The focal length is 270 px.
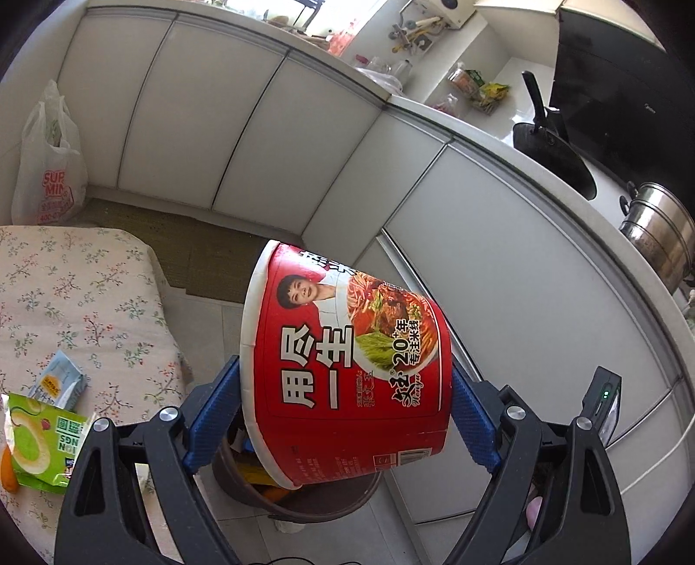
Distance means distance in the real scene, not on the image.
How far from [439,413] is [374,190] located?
30.98 inches

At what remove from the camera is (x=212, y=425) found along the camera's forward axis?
0.075 m

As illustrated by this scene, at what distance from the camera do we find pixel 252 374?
90 mm

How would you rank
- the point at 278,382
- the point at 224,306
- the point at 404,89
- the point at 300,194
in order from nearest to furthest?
1. the point at 278,382
2. the point at 224,306
3. the point at 300,194
4. the point at 404,89

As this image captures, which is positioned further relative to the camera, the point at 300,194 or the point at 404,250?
the point at 300,194

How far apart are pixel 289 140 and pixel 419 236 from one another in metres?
0.573

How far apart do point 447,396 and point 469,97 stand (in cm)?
149.1

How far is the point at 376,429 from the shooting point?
92 millimetres

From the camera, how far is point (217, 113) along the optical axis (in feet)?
2.176

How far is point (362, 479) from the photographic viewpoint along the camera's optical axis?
339mm

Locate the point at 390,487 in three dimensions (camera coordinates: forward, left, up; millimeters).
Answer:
(533, -114, -524)

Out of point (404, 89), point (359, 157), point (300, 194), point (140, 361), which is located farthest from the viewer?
point (404, 89)

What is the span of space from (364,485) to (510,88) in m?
1.706

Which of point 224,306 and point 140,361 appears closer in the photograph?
point 140,361

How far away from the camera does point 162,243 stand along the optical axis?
30.01 inches

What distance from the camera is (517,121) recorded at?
0.929m

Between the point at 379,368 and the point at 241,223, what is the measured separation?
3.484 feet

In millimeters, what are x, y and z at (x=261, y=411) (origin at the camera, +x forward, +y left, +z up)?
(87, 32, -47)

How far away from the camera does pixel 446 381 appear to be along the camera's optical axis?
0.101 m

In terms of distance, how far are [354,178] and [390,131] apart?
21.6cm

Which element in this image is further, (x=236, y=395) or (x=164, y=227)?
(x=164, y=227)

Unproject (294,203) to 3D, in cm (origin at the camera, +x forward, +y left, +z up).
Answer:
(103.2, 21.1, 31.6)

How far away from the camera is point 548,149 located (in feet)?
1.691
